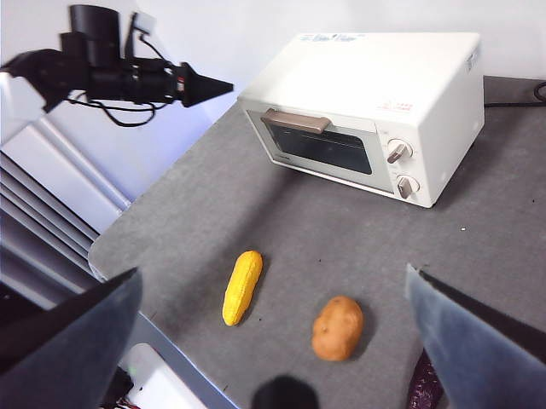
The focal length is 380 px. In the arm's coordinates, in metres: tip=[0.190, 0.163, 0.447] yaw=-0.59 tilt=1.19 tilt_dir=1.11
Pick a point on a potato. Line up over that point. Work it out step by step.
Potato: at (338, 325)
Going straight down, the gripper lands: below the image
Error right in the image ≈ -0.036 m
Error up in the image ≈ 0.177 m
Image right, in the arm's axes = (cos(yaw), sin(yaw)) = (cos(-0.59), sin(-0.59)) = (0.831, -0.556)
Image up, in the arm's axes = (-sin(yaw), cos(yaw)) = (0.556, 0.831)
Move = error right * image right + error up * image up = -0.036 * (0.831, -0.556) + 0.177 * (0.556, 0.831) = (0.068, 0.167) m
Target = tip + move = (0.190, 0.163) + (0.068, 0.167) = (0.258, 0.330) m
Length of the move = sqrt(0.068^2 + 0.167^2) = 0.180 m
Lined up already (within 0.02 m)? 0.180 >= 0.02, so no
